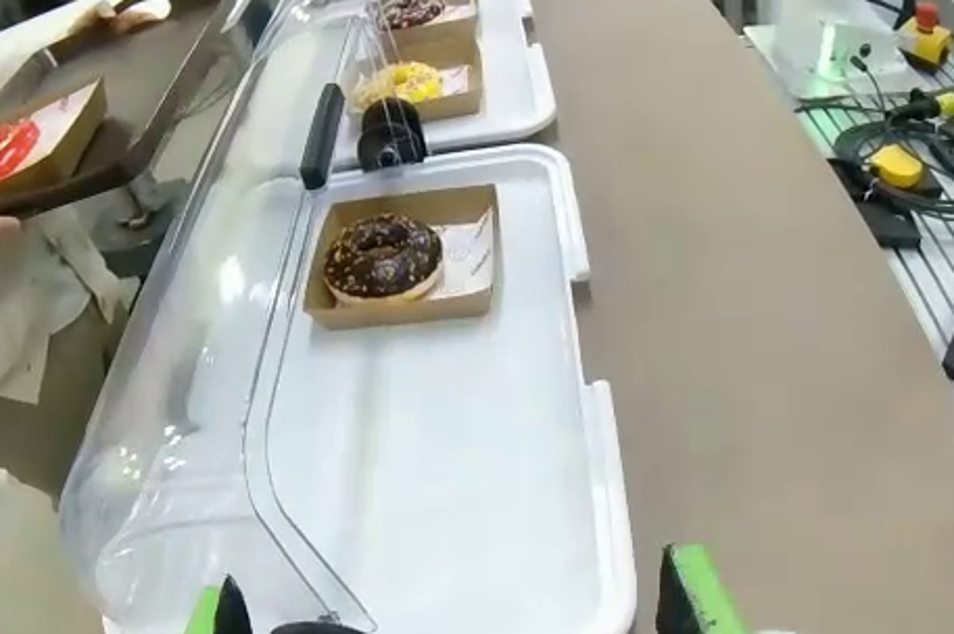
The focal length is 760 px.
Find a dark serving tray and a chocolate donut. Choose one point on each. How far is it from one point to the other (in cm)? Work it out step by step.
Dark serving tray: at (151, 69), depth: about 64.5 cm
Chocolate donut: at (383, 257), depth: about 57.0 cm
Difference in the image plane: about 28.8 cm
Depth difference = 64.5 - 57.0 = 7.5 cm
Straight-line distance = sqrt(difference in the image plane^2 + depth difference^2) = sqrt(28.8^2 + 7.5^2) = 29.8 cm
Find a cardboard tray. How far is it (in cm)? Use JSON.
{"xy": [458, 205], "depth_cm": 61.0}
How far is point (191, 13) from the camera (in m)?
0.724
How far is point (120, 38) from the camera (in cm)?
74.8
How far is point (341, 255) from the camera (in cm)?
58.1
